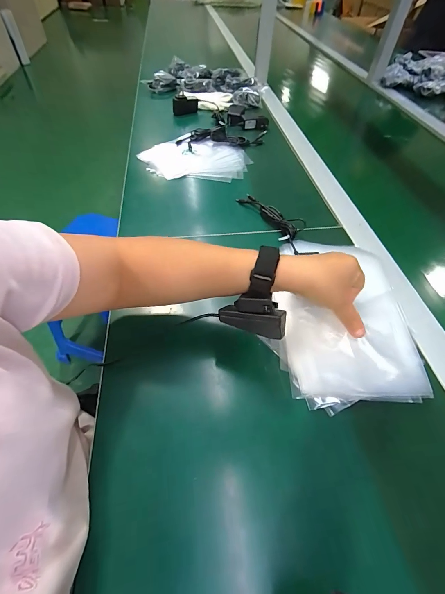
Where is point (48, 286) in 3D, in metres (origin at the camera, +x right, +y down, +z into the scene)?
(-0.136, -0.011, 0.233)

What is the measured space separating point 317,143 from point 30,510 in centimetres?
147.2

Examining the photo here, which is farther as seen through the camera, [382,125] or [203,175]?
[382,125]

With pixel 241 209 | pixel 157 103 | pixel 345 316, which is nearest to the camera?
pixel 345 316

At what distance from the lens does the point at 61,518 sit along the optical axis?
228 millimetres

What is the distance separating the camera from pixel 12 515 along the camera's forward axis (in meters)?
0.188

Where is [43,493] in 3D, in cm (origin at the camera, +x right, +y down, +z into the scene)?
(-11.2, 11.9, 20.4)

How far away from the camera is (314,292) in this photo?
31.7cm

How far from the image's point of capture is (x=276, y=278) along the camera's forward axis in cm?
31.3

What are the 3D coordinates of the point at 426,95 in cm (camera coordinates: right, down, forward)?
(71.6, -71.4, 94.7)

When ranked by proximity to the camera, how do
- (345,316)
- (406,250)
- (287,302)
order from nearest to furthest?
(345,316) < (287,302) < (406,250)

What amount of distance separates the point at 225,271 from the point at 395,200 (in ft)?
3.242

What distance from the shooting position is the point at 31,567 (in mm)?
207

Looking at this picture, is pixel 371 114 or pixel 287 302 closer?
pixel 287 302

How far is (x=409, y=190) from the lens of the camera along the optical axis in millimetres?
985

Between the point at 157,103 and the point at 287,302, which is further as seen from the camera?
the point at 157,103

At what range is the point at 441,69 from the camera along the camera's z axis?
96.8 cm

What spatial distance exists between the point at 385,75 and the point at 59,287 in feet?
4.315

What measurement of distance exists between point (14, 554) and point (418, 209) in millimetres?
1197

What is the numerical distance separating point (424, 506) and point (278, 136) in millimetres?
715

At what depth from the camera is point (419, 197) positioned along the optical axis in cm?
96.7

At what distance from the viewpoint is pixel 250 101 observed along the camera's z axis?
80.7cm

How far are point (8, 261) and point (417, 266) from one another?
107.5cm
